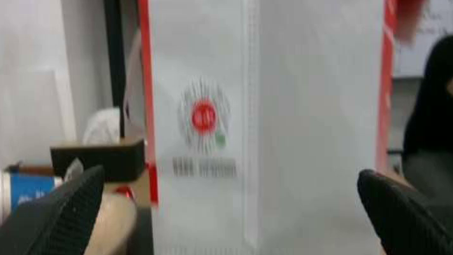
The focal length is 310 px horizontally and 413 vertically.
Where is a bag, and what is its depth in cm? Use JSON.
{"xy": [269, 46], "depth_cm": 23.9}
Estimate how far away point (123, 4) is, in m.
1.054
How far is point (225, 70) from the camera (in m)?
0.250
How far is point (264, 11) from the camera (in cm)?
23.7
